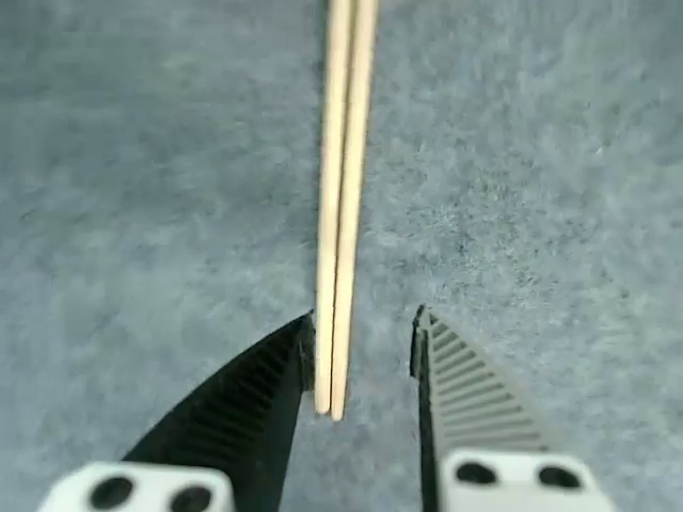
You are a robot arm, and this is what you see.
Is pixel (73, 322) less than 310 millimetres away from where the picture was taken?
yes
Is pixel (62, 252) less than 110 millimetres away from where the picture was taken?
no
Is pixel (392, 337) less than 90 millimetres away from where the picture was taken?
no
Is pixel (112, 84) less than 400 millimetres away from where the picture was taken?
yes
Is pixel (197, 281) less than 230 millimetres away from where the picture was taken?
yes
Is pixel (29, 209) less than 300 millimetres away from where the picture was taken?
yes
